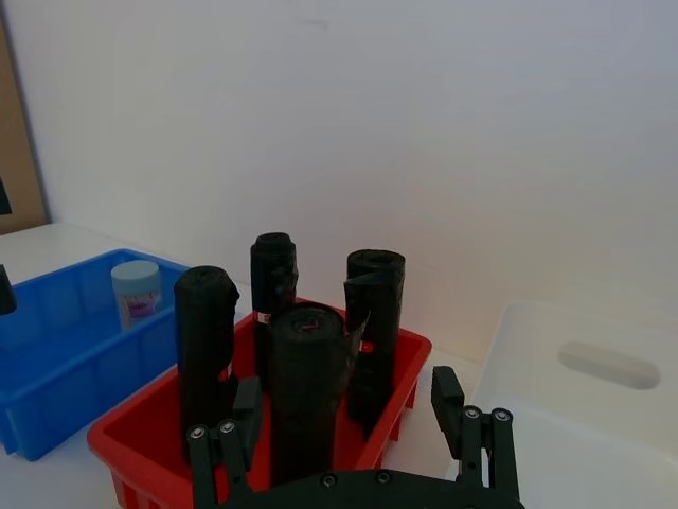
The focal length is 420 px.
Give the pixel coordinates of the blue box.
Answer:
(54, 371)

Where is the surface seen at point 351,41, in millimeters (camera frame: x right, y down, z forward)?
(15, -227, 443)

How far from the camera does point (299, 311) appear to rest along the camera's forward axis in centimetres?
25.9

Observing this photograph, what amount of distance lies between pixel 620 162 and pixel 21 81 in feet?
2.97

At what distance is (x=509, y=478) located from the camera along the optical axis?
4.72 inches

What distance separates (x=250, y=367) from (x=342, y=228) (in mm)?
201

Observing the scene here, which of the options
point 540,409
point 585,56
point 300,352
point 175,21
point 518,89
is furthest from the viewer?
point 175,21

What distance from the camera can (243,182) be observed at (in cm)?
57.1

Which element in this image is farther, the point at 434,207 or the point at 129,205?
the point at 129,205

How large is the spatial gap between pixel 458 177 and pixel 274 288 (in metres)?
0.22

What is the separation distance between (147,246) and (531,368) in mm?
611

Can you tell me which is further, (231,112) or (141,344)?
(231,112)

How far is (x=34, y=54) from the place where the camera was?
0.68 meters

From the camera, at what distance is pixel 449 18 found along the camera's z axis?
0.39m

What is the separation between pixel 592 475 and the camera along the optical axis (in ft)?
1.15

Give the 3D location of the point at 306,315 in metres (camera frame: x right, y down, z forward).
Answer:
(-0.019, 0.037, 0.254)

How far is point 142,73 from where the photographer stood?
59.1 centimetres

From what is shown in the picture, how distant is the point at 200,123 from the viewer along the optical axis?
1.874 ft
